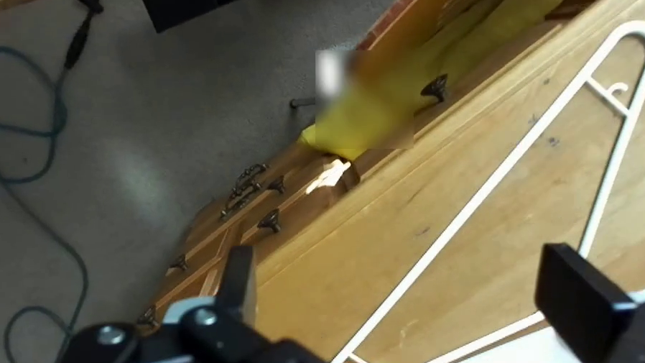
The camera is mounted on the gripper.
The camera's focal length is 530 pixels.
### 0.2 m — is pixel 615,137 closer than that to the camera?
No

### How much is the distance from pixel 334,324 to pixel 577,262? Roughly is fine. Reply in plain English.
The segment joining pixel 334,324 and pixel 577,262 has a length of 0.36 m.

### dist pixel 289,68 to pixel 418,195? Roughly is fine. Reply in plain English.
Pixel 289,68 and pixel 418,195 are 0.76 m apart.

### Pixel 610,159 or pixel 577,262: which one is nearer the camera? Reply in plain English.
Depth-wise, of pixel 610,159 and pixel 577,262, the nearer is pixel 577,262.

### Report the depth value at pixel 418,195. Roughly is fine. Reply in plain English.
In camera coordinates, pixel 418,195 has a depth of 0.45 m.

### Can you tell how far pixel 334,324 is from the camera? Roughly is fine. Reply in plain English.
In this image, the depth of pixel 334,324 is roughly 0.48 m.

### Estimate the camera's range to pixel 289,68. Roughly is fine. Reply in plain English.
The depth of pixel 289,68 is 1.15 m.

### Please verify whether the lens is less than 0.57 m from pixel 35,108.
No

